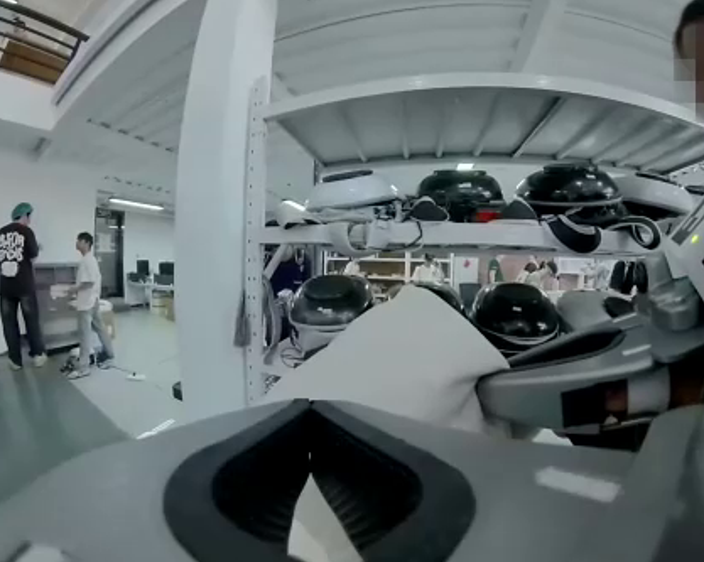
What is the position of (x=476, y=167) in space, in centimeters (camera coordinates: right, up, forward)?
(57.9, 50.7, 108.5)

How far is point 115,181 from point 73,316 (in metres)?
2.44

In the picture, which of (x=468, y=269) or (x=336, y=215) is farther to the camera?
(x=468, y=269)

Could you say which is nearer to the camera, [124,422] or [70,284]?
[124,422]

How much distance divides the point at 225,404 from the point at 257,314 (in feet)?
1.05

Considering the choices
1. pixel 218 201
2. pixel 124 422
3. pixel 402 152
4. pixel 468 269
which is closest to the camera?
pixel 218 201

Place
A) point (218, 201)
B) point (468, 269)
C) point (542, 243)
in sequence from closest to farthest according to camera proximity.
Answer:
point (542, 243) → point (218, 201) → point (468, 269)

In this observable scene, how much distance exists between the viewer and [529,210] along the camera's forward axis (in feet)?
1.86

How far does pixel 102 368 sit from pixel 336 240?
318.9cm

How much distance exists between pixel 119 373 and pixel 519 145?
3661 millimetres

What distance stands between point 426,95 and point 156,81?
86.01 inches

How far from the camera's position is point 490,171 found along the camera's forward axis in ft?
3.56

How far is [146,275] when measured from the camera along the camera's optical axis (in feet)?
12.78

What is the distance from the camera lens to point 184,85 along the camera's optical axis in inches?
59.22

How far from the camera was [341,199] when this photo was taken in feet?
2.30

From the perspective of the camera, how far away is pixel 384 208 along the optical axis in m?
0.74

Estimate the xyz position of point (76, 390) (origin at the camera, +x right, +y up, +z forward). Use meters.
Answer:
(-2.102, -0.889, 1.203)

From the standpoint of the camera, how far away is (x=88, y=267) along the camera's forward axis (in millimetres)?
1894

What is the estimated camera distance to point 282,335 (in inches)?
32.16

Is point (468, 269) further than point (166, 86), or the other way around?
point (468, 269)

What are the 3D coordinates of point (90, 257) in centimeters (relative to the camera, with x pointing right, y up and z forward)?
(-287.3, 27.4, 194.0)

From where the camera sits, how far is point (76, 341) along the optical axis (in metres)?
2.04

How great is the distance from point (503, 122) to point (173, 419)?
261.3 centimetres
